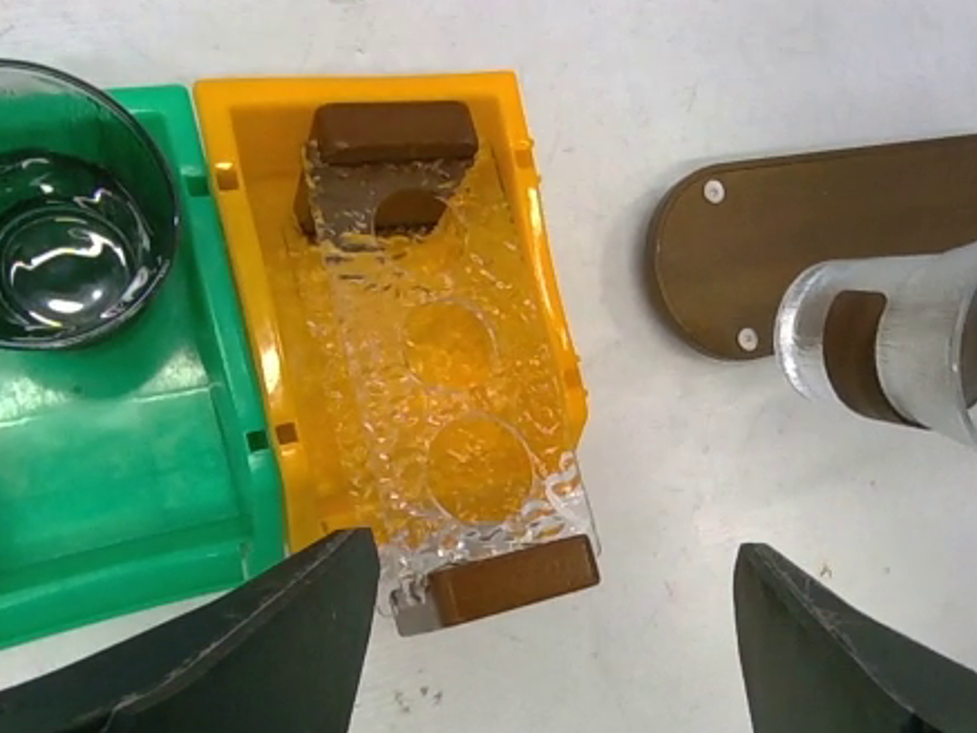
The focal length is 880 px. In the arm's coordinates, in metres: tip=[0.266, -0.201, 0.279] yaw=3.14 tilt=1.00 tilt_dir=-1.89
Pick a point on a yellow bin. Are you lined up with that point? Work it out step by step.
Yellow bin: pixel (255, 121)
Spot straight below the gripper: (358, 521)
Gap right in the image ≈ -0.037 m
Gap up in the image ≈ 0.139 m
Image right, in the arm's axes = (cos(yaw), sin(yaw)) = (cos(3.14), sin(3.14)) = (-1.000, 0.002)
Image up, in the arm's axes = (-sin(yaw), cos(yaw)) = (-0.002, -1.000)
Move = gap right * image right + gap up * image up = -0.037 * (-1.000, 0.002) + 0.139 * (-0.002, -1.000) = (0.037, -0.139) m
Goal = tip + move = (0.266, -0.201) + (0.037, -0.139) = (0.303, -0.340) m
Length of the move = sqrt(0.037^2 + (-0.139)^2) = 0.144 m
Lined up (within 0.02 m)? 0.144 >= 0.02, so no
